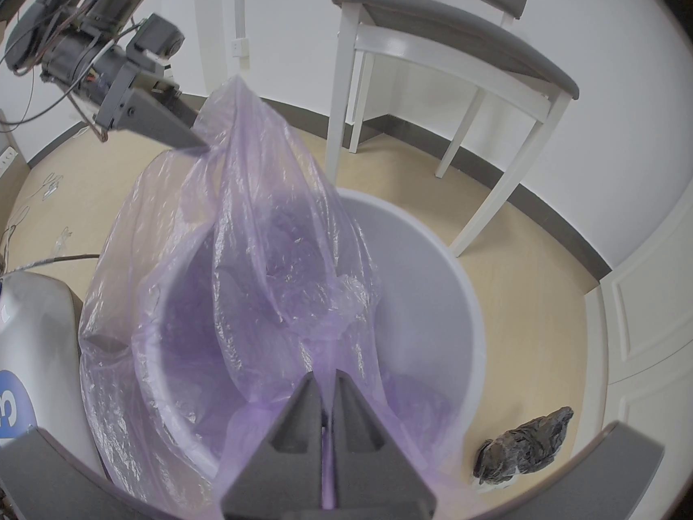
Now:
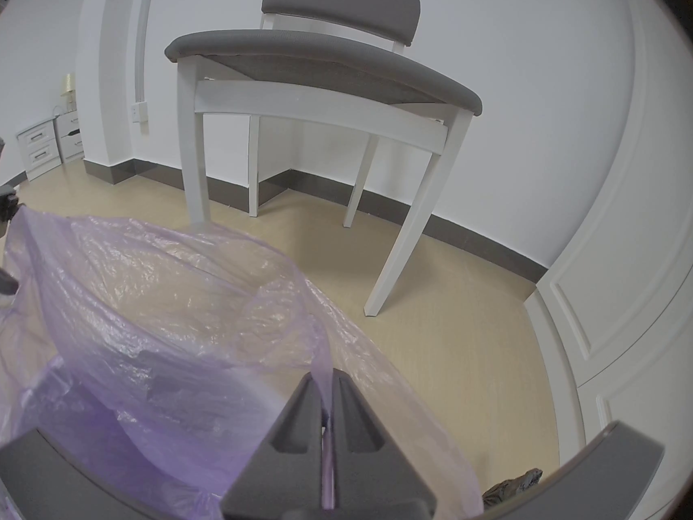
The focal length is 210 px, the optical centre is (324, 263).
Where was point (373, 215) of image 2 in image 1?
[464, 173]
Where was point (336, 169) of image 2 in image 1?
[434, 121]
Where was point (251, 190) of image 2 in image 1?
[355, 127]
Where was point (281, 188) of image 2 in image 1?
[376, 131]
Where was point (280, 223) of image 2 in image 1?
[377, 163]
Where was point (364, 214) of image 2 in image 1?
[455, 170]
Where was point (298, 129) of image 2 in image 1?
[400, 77]
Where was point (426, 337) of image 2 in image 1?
[495, 288]
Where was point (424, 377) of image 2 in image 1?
[489, 319]
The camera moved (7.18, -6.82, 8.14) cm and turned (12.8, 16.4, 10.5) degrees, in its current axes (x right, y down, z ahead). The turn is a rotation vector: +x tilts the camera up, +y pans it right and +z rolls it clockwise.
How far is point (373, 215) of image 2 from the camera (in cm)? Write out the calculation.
In image 1: (464, 173)
Lens distortion: too large to triangulate
Depth by eye: about 84.5 cm
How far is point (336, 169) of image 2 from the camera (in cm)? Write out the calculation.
In image 1: (434, 121)
Lens distortion: too large to triangulate
Depth by eye: about 79.4 cm
